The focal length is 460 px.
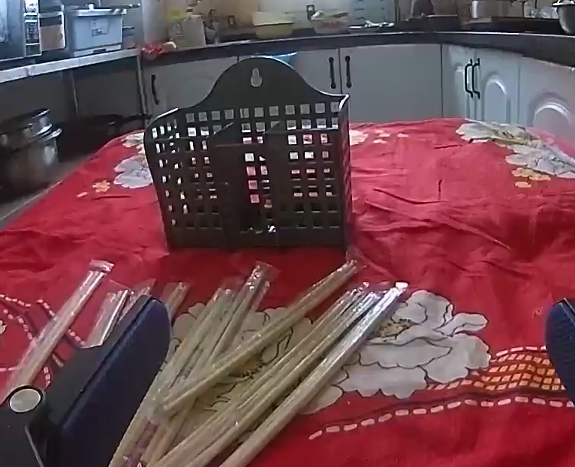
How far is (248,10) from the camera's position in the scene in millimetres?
2147

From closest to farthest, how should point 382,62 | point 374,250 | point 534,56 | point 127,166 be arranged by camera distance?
point 374,250 → point 127,166 → point 534,56 → point 382,62

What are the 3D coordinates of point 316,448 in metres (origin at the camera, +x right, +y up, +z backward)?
(0.010, -0.103, -0.203)

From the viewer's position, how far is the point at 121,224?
19.05 inches

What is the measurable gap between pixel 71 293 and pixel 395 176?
37.3 cm

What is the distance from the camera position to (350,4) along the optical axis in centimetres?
209.3

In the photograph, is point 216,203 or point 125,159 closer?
point 216,203

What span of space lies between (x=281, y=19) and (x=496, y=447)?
2.170 m

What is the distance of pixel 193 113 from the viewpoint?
0.445 m

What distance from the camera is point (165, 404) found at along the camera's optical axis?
234mm

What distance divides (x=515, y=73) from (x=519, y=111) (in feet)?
0.307

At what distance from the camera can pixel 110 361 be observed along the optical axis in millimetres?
87

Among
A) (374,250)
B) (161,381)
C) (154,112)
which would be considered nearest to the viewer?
(161,381)

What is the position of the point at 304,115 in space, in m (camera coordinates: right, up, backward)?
(0.015, 0.109, -0.419)

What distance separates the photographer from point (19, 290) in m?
0.369

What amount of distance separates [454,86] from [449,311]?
1473 millimetres

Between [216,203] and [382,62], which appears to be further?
[382,62]

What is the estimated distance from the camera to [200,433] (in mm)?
214

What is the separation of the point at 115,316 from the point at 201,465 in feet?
0.549

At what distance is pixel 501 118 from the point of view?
110.1 cm

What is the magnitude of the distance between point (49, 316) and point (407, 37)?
5.554 ft

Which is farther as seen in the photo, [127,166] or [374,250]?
[127,166]

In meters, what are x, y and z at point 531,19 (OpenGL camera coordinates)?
(0.716, 0.628, -1.122)
